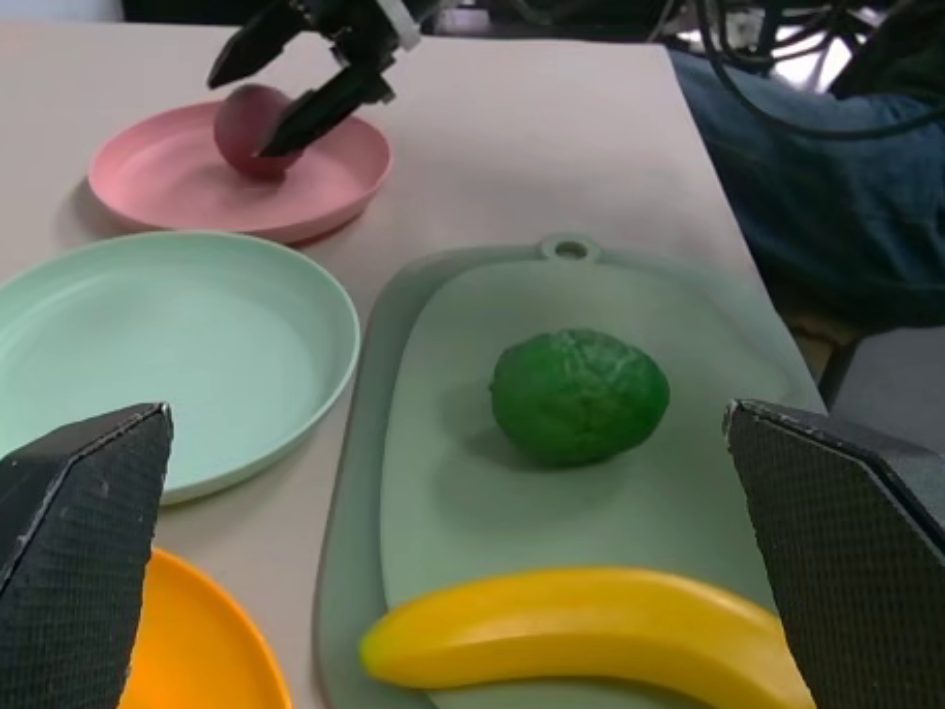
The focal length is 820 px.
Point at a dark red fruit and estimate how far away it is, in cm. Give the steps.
Location: (257, 131)
Endpoints: (245, 85), (263, 181)
Size in the image = sqrt((263 - 245)^2 + (181 - 85)^2) = 98 px
Real size ≈ 5.9 cm
Depth = focal length * real size / size in the image = 820 * 5.9 / 98 = 49.4 cm
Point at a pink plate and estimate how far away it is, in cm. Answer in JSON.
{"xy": [151, 182], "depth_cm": 52.4}
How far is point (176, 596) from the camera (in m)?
0.271
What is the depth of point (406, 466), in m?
0.333
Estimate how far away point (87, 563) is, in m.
0.076
